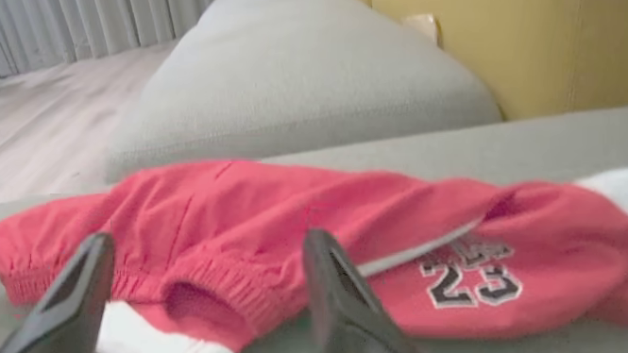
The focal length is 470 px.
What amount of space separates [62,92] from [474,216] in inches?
116.54

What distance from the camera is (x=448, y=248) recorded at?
9.15 inches

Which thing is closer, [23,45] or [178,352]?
[178,352]

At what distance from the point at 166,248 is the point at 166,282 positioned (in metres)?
0.032

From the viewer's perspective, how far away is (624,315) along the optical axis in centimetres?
22.0

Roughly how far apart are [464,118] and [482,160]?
29.3 centimetres

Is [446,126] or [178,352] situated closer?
[178,352]

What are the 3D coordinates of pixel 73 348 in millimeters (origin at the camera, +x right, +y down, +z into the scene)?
(-43, 32, 76)

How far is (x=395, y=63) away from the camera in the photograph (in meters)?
0.739

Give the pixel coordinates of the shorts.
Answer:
(208,238)

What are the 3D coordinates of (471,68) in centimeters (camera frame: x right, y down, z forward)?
(23.7, -16.6, 81.2)

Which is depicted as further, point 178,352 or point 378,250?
point 378,250

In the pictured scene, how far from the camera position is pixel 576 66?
59.9 centimetres

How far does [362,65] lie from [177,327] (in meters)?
0.596

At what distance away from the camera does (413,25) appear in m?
1.028

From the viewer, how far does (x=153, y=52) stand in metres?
3.313

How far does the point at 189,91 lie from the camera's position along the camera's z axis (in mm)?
742

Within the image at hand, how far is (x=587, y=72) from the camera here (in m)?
0.596
